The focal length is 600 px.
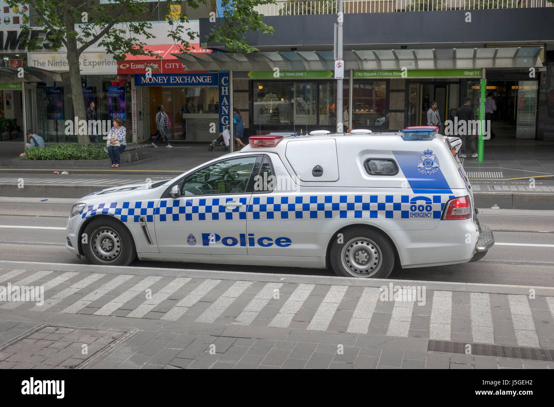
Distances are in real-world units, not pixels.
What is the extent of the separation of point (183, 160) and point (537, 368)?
17.4 m

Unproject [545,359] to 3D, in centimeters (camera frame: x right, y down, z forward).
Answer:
(200, 116, 448)

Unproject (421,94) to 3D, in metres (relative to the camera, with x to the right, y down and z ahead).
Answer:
(5.75, -4.34, 23.95)

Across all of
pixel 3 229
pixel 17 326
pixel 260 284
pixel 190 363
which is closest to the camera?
pixel 190 363

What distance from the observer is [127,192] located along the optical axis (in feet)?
25.2

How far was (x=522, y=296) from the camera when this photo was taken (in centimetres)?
582

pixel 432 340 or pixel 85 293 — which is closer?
pixel 432 340

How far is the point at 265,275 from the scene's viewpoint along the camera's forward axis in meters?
6.65

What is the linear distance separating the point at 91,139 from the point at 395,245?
23596mm

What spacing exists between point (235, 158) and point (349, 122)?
1233 centimetres

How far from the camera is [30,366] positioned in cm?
445

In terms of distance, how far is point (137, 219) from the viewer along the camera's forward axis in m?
7.38

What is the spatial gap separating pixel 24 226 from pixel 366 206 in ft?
23.1

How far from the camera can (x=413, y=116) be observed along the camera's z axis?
78.5ft

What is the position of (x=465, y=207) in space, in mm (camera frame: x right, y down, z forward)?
(2047, 49, 6520)

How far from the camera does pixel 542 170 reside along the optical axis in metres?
16.4

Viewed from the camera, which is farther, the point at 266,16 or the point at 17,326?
the point at 266,16

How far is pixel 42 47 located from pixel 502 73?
20.5 m

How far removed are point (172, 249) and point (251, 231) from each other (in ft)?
3.48

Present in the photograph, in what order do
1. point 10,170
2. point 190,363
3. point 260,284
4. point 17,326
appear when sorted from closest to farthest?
point 190,363 < point 17,326 < point 260,284 < point 10,170

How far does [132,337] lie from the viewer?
16.4 feet
